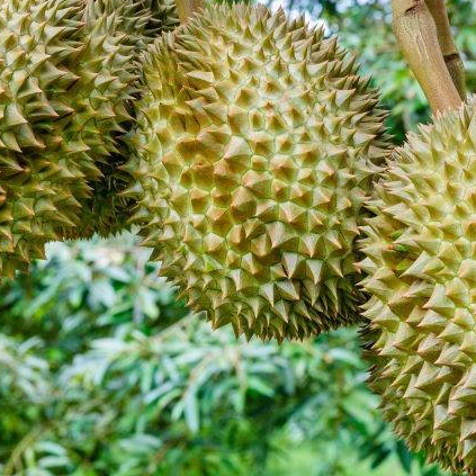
- the surface at (106, 6) depth from viewpoint: 1082 millimetres
- Distance (the surface at (53, 178), the spiky durian fruit at pixel (257, 170)): 140 millimetres
- camera depth of the spiky durian fruit at pixel (257, 170): 998 millimetres
- depth to the surface at (201, 295): 1015 millimetres
- distance from camera to the surface at (53, 178): 1010 millimetres
- the surface at (214, 284) camera depth: 1007 millimetres
